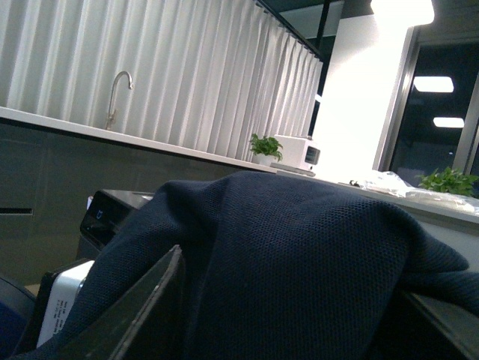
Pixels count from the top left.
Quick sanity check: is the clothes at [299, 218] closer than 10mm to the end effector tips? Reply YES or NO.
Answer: NO
